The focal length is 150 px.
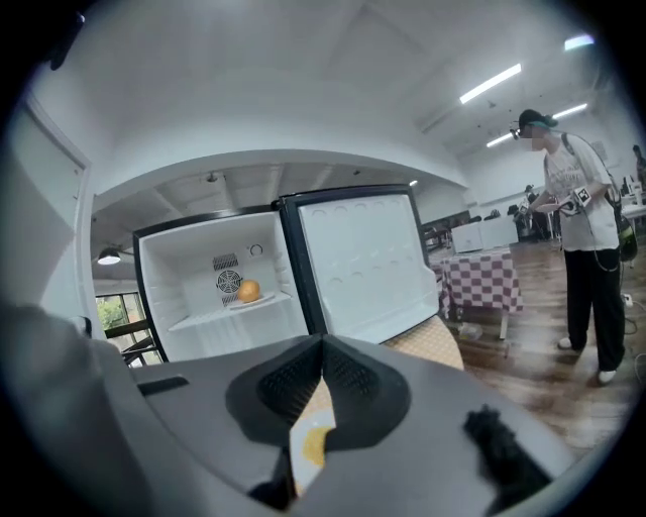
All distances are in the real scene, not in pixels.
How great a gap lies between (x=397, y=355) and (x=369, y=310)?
1.074ft

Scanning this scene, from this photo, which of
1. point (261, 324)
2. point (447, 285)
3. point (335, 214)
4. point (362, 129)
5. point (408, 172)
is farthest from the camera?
point (408, 172)

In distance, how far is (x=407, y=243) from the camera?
0.418 m

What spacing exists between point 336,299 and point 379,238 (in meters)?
0.197

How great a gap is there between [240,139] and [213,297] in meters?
1.408

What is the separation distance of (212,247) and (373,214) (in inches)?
20.90

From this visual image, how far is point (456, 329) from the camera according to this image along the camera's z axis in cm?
112.4

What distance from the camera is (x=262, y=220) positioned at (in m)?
0.396

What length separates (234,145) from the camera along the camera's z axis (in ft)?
3.427

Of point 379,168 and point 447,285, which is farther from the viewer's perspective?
point 379,168

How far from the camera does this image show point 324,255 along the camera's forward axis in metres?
0.362

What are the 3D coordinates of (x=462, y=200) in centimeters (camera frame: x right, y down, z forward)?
(401.6, -169.4, 337.0)

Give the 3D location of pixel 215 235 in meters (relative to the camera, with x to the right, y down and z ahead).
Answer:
(-0.315, -0.066, 0.384)

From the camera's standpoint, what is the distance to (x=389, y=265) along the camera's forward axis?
40.1 centimetres

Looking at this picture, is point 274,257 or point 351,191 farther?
point 274,257

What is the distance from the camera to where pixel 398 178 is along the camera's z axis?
4.264m

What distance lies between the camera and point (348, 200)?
39.0cm
